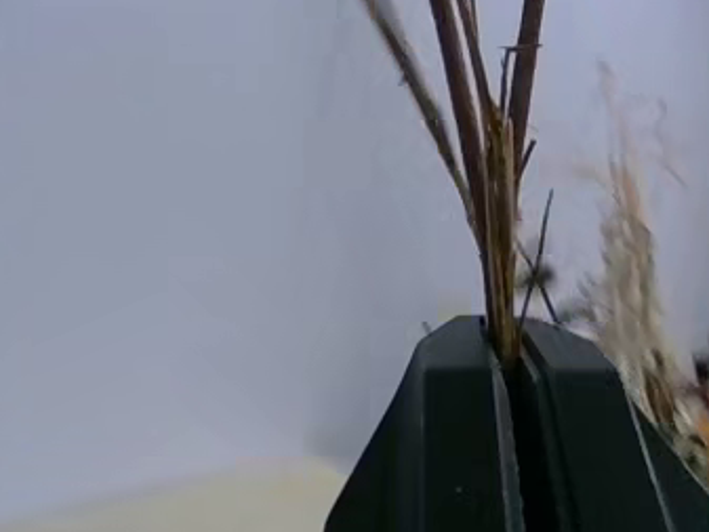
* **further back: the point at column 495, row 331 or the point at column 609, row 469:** The point at column 495, row 331
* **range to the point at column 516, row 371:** 8 cm
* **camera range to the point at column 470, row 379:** 8 cm
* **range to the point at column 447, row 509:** 6 cm
